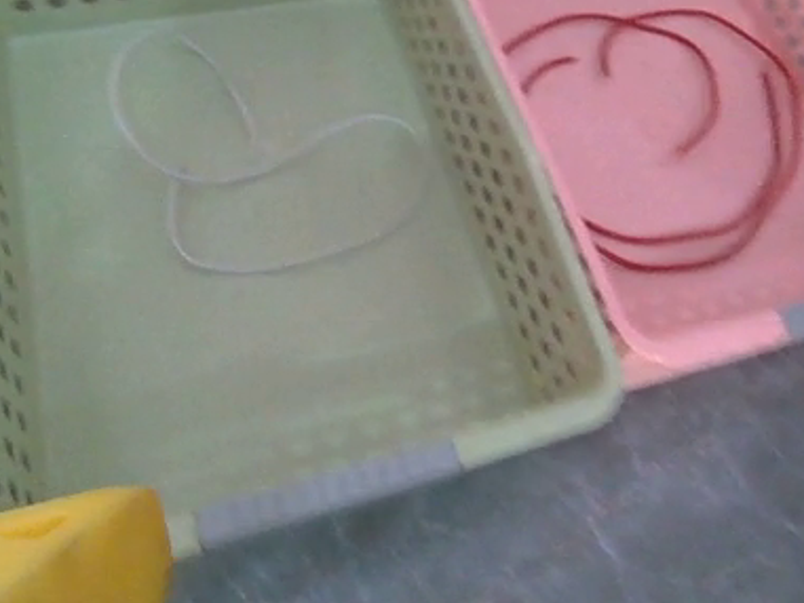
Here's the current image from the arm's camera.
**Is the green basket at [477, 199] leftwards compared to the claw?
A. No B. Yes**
B. Yes

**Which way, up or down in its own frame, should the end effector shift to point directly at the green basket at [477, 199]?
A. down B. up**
A. down

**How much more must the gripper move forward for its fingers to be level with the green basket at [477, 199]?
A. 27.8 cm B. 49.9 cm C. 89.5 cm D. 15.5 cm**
A. 27.8 cm

